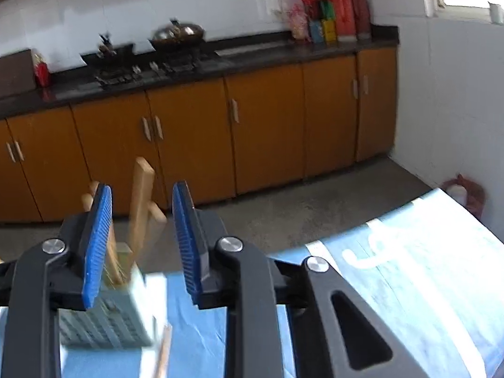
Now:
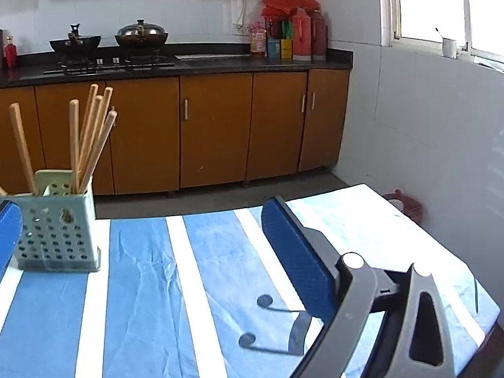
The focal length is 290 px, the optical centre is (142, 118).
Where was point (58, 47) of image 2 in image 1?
[90, 60]
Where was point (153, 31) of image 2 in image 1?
[188, 29]
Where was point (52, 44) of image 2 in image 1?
[84, 58]
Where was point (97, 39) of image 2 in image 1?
[131, 46]
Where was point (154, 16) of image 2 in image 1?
[187, 12]
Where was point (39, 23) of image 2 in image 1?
[68, 35]
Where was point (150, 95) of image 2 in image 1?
[195, 100]
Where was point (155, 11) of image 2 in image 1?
[188, 8]
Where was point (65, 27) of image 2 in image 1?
[96, 38]
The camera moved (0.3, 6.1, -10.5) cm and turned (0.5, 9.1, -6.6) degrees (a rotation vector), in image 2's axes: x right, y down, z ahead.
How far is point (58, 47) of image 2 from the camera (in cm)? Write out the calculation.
Same point in image 1: (90, 60)
Lens distortion: too large to triangulate
Depth by eye: about 156.4 cm
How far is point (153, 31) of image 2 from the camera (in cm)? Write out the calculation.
Same point in image 1: (188, 29)
Lens distortion: small
Without the rotation = (188, 29) rotated by (-0.5, -9.1, 6.6) degrees = (151, 36)
Disparity in y = 36 - 31 = 5 px, too small to triangulate
Depth by eye: about 157.2 cm
